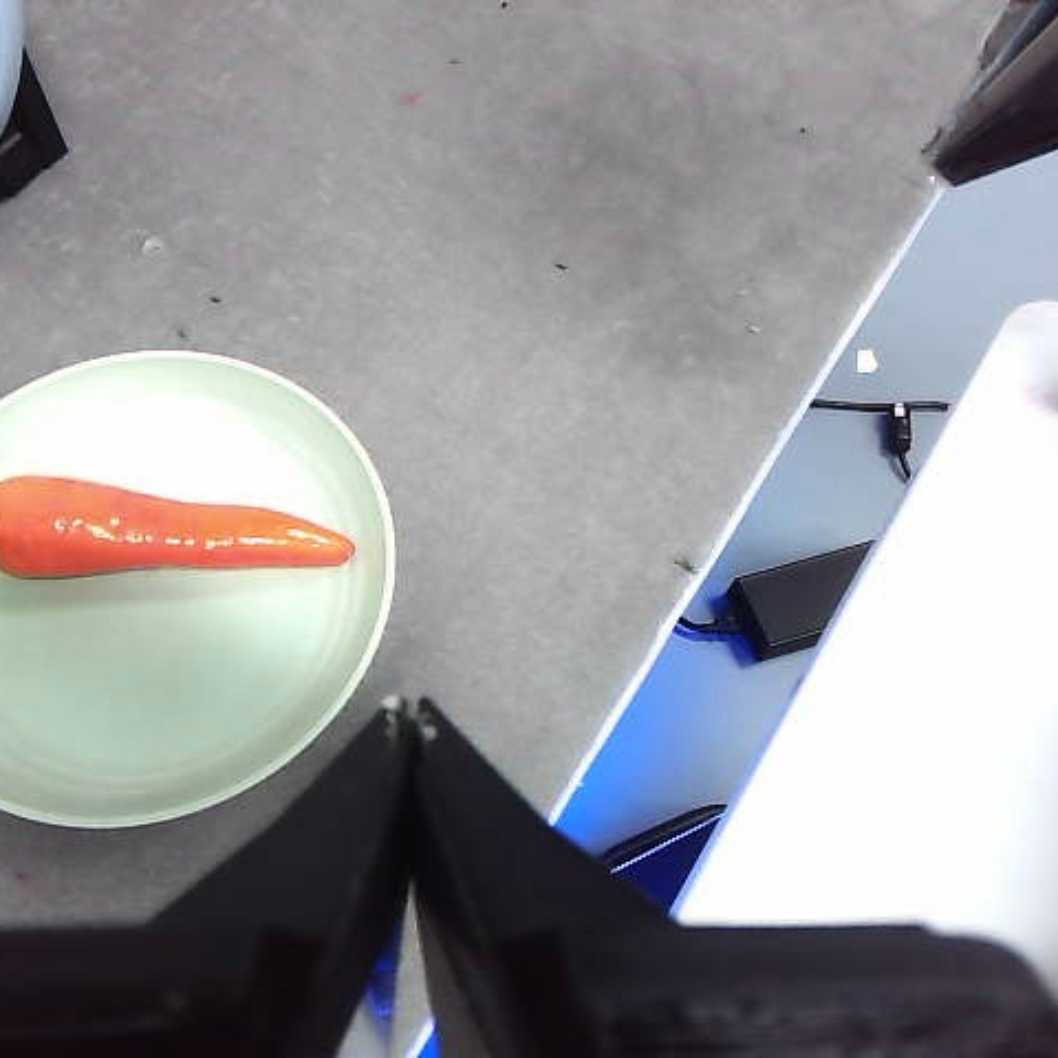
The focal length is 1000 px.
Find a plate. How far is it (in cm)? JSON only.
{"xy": [131, 598], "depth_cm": 40.3}
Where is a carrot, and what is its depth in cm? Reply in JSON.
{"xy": [162, 532], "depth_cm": 39.1}
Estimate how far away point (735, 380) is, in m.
0.44
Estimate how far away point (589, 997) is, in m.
0.05
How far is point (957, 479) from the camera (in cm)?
40.9
